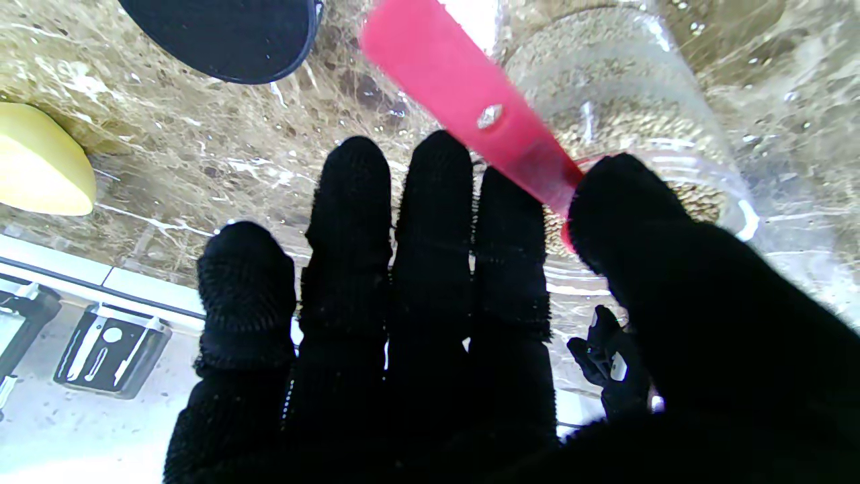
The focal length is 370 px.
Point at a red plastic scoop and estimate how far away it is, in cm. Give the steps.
Pixel: (470, 107)
Edge pixels: (450, 133), (504, 73)
Size in the image = √((504 - 450)² + (133 - 73)²) = 81 px
Actual size ≈ 1.6 cm
Distance from the camera = focal length · actual size / size in the image = 370 · 1.6 / 81 = 7.3 cm
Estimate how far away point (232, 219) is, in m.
0.321
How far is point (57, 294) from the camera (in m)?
0.486
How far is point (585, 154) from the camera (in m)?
0.116
